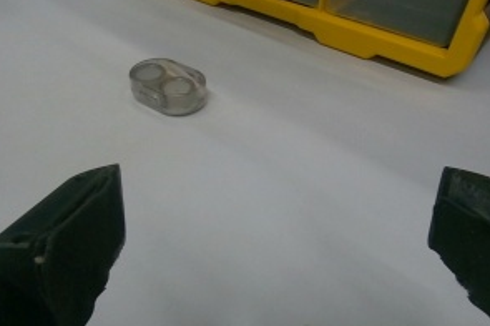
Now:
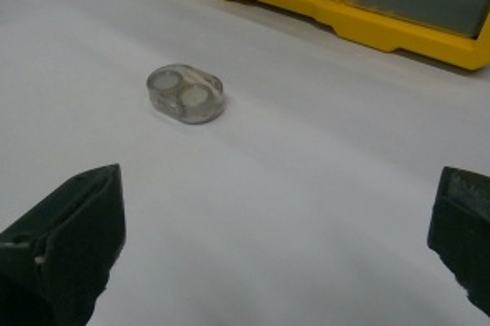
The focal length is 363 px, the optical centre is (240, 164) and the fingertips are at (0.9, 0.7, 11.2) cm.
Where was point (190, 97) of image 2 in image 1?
[173, 89]
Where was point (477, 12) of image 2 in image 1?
[448, 25]
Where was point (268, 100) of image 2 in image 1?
[250, 97]
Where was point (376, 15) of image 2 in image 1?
[355, 23]
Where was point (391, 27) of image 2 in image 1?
[369, 34]
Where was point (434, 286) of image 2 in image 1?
[429, 287]
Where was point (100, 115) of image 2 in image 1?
[81, 105]
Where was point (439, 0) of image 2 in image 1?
[414, 11]
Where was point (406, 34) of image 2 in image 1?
[383, 41]
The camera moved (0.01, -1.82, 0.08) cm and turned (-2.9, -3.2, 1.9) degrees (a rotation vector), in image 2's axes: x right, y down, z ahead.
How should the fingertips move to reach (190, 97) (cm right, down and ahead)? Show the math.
Match in image 1: (173, 89)
Lens distortion: small
With the camera's turn undone = (173, 89) rotated by (2.9, 3.2, -1.9) degrees = (190, 72)
Shift in y = 72 - 97 = -25 px
Pixels from centre = 72 - 164 = -92 px
Depth = (focal length · move down - pixels from centre · move ahead) / shift = (363 · (-1.82) - (-92) · 0.08) / (-25) = (-660.66 - (-7.36)) / (-25) = -653.3 / (-25) = 26.1 cm
Right of the camera = (x - centre x) · depth / focal length = (190 - 240) · 26.1 / 363 = -3.6 cm
Down from the camera = (y - centre y) · depth / focal length = (97 - 164) · 26.1 / 363 = -4.8 cm
From the fingertips = (right, down, depth) - fingertips = (-3.6, -4.8, 26.1) - (0.9, 0.7, 11.2) = (-4.5, -5.5, 14.9) cm
Between the fingers? no
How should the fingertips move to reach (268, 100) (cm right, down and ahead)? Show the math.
Match in image 1: (250, 97)
Lens distortion: small
With the camera's turn undone = (250, 97) rotated by (2.9, 3.2, -1.9) degrees = (268, 77)
Shift in y = 77 - 100 = -23 px
Pixels from centre = 77 - 164 = -87 px
Depth = (focal length · move down - pixels from centre · move ahead) / shift = (363 · (-1.82) - (-87) · 0.08) / (-23) = (-660.66 - (-6.96)) / (-23) = -653.7 / (-23) = 28.4 cm
Right of the camera = (x - centre x) · depth / focal length = (268 - 240) · 28.4 / 363 = 2.2 cm
Down from the camera = (y - centre y) · depth / focal length = (100 - 164) · 28.4 / 363 = -5.0 cm
From the fingertips = (right, down, depth) - fingertips = (2.2, -5.0, 28.4) - (0.9, 0.7, 11.2) = (1.3, -5.7, 17.2) cm
Between the fingers? no
